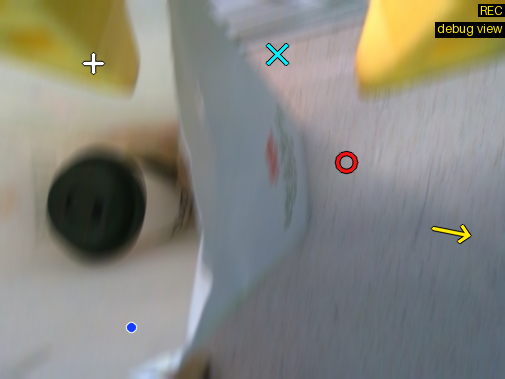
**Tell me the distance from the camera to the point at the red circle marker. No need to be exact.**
Approximately 0.31 metres.

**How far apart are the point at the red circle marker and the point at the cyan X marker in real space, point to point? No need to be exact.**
Approximately 0.14 metres.

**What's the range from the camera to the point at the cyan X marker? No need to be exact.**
Approximately 0.33 metres.

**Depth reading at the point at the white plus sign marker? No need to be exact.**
Approximately 0.07 metres.

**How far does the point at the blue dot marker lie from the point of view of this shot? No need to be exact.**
Approximately 0.12 metres.

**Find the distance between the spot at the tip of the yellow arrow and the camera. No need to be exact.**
Approximately 0.28 metres.

